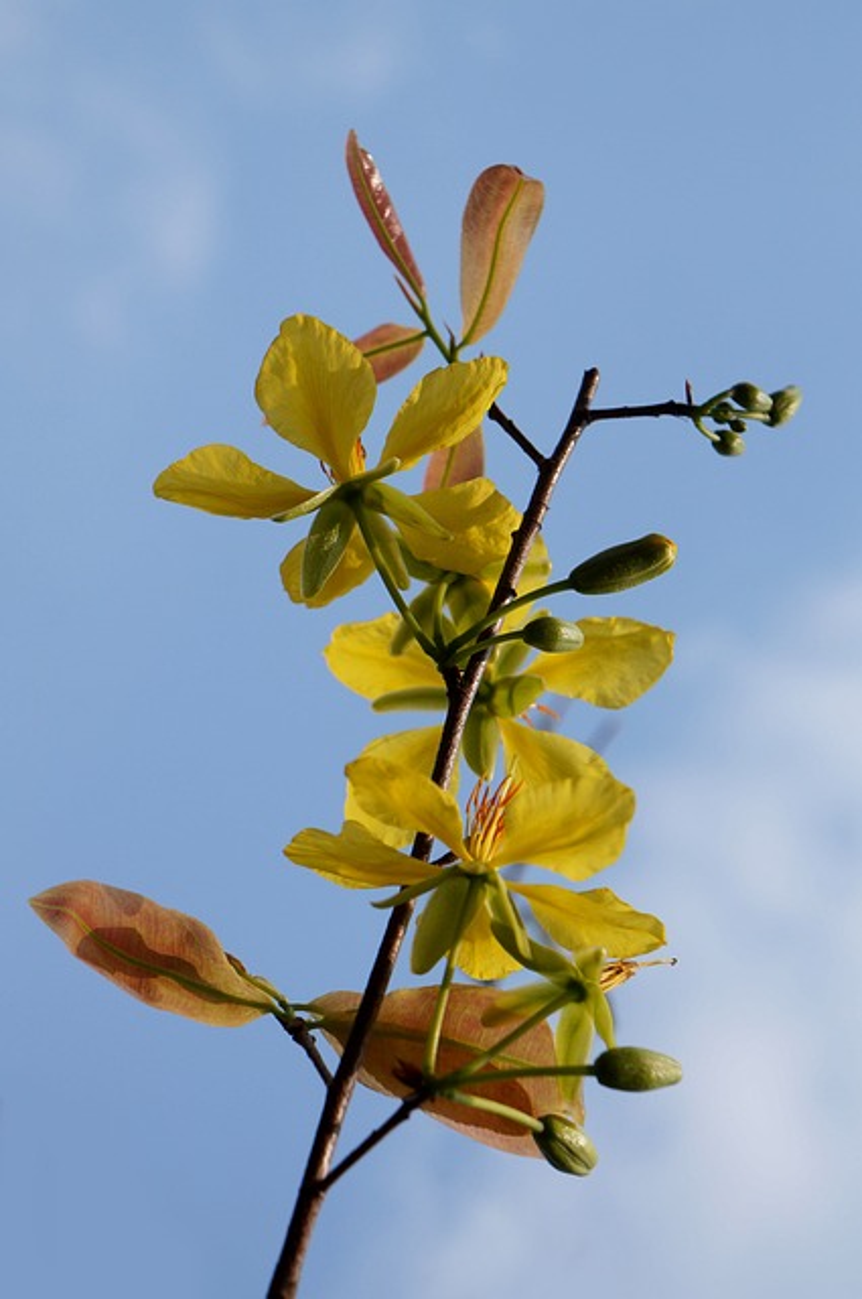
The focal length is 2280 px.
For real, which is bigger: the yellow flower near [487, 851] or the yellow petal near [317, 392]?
The yellow flower is the larger one.

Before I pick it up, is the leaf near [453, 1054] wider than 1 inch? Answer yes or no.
no

